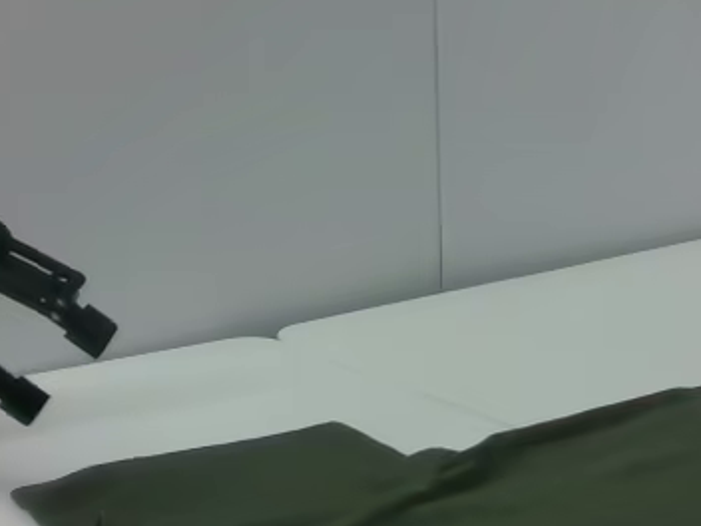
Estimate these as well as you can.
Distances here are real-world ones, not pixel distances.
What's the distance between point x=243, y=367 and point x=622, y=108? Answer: 48.1 cm
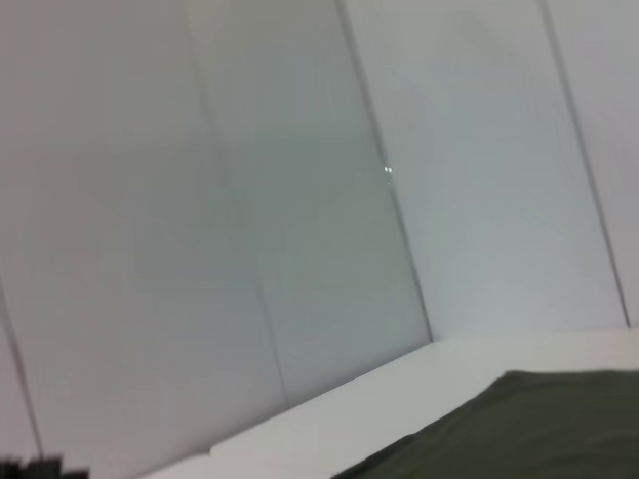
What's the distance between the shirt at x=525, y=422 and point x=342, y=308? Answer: 50.7 cm
